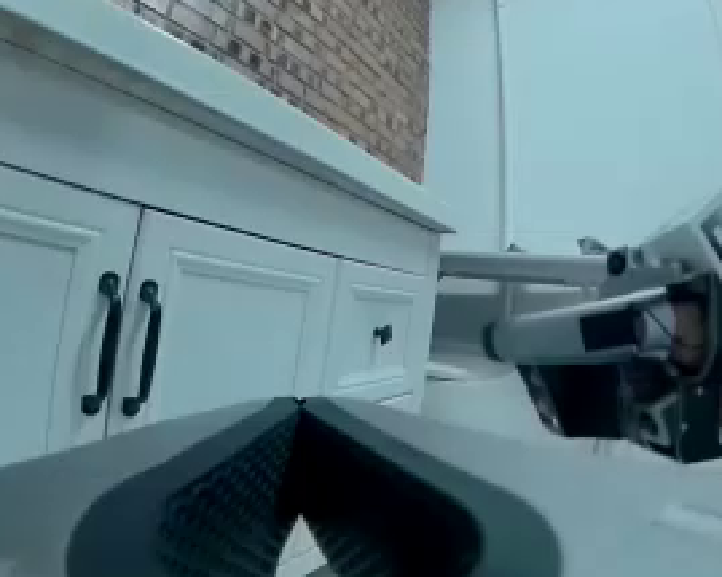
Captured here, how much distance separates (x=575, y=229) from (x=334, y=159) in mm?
1234

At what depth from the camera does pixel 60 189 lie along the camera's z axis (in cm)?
25.7

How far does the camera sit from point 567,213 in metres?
1.422

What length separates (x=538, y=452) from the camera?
88 mm

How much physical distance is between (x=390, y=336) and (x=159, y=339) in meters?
0.413

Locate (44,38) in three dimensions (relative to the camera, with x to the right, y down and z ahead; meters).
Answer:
(-0.225, -0.171, 0.196)

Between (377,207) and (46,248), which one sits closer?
(46,248)

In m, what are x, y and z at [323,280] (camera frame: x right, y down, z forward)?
(-0.049, -0.010, 0.540)

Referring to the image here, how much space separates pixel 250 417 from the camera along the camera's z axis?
101mm

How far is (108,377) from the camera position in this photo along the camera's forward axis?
299 millimetres

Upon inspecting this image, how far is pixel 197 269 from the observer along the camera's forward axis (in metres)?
0.379

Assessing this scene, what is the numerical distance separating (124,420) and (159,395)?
0.040 meters

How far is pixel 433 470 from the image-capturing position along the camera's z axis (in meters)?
0.080

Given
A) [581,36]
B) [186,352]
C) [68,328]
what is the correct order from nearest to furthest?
[68,328] < [186,352] < [581,36]

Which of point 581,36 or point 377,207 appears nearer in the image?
point 377,207

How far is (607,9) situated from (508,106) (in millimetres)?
589

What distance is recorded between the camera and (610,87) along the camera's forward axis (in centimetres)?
132.9

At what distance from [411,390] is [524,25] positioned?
1.584 m

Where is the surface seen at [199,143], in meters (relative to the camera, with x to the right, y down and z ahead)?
(-0.155, -0.138, 0.354)

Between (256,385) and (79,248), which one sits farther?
(256,385)

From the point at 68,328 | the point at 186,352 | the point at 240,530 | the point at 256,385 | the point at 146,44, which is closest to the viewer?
the point at 240,530

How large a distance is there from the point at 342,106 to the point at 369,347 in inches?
34.49

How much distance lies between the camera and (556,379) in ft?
0.867
